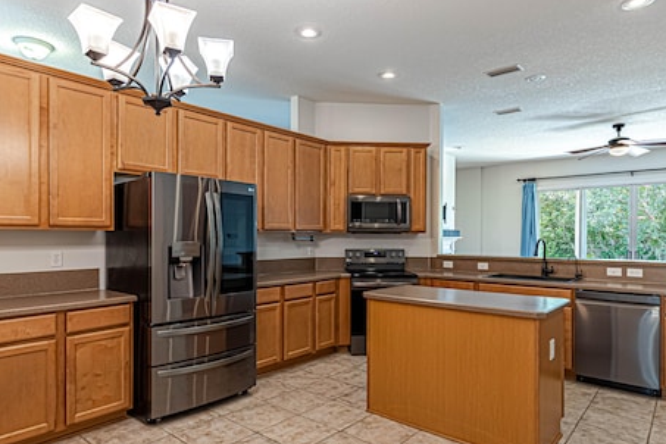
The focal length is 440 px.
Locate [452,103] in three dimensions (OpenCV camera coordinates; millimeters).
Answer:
(1397, -1380, 5224)

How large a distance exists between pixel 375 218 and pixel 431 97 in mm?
1501

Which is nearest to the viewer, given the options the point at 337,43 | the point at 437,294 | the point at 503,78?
the point at 437,294

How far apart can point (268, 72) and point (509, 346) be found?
321cm

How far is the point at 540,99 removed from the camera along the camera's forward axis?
5.07 m

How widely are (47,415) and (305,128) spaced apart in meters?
3.64

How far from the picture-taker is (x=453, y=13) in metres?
3.14

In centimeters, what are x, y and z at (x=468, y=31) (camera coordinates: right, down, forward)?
(103, -144, 341)

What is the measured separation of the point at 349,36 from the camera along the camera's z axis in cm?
349

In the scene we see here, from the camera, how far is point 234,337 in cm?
341

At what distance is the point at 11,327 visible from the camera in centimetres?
247

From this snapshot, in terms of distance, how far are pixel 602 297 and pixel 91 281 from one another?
13.6 feet

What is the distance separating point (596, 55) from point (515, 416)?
3.11 meters

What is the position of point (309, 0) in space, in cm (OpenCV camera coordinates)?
(-16, -145, 295)

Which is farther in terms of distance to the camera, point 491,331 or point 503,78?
point 503,78

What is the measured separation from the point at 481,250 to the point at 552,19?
7332mm

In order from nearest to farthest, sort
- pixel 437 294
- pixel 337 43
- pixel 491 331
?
pixel 491 331, pixel 437 294, pixel 337 43

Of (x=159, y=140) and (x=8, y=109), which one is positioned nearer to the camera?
(x=8, y=109)

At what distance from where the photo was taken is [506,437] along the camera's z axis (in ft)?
8.28

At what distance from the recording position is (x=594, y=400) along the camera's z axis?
3.44 meters

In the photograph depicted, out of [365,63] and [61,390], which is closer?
[61,390]

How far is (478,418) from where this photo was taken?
263cm

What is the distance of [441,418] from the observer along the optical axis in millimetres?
2786
